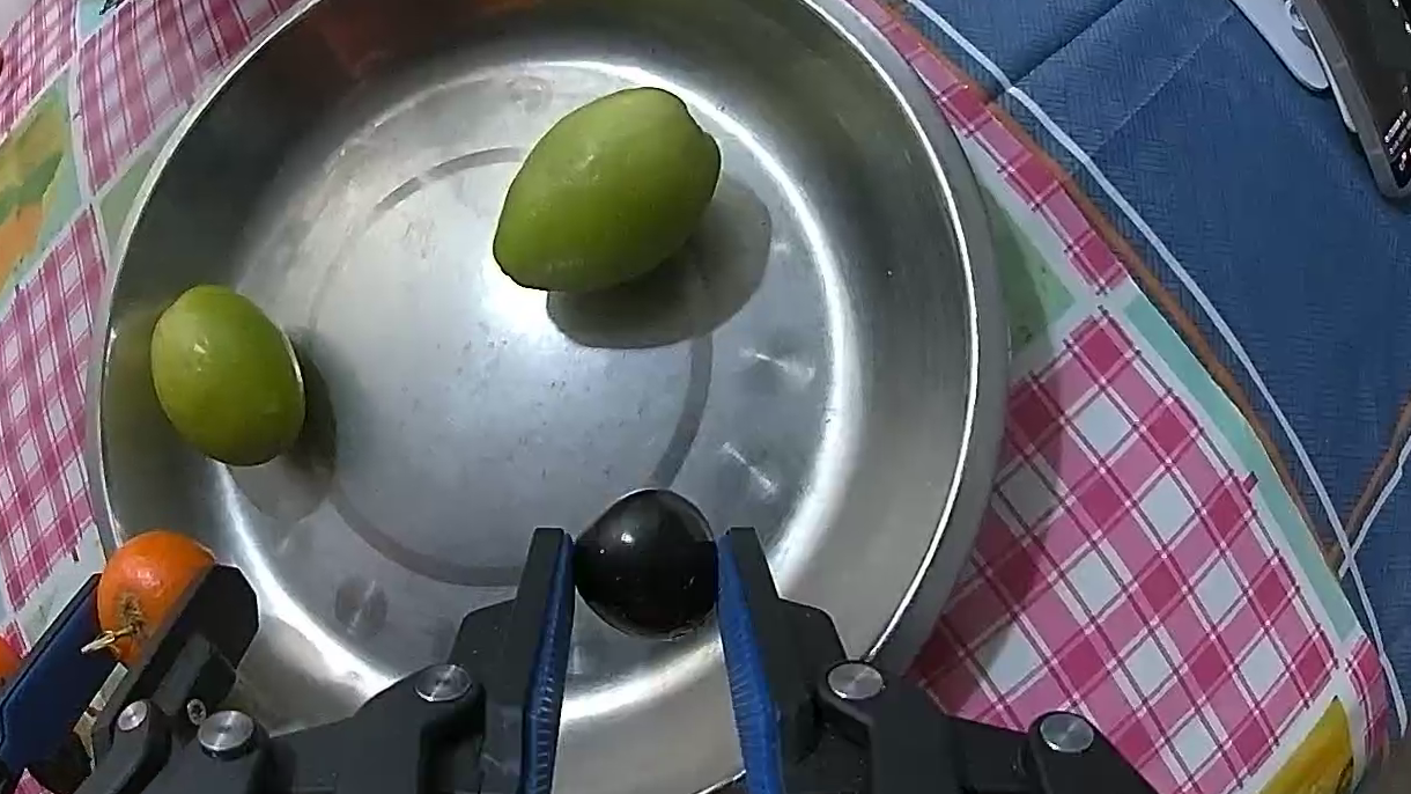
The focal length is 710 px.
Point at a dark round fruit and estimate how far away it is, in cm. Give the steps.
Location: (649, 551)
Opposite edges: (645, 490), (645, 636)
Span in pixels = 636 - 490 = 146 px
Physical span: about 2.6 cm
Depth = focal length * physical span / span in pixels = 710 * 2.6 / 146 = 12.6 cm
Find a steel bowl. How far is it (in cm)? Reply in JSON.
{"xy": [810, 373], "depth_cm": 15.8}
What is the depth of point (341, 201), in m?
0.19
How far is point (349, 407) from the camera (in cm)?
18.0
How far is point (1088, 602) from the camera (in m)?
0.13
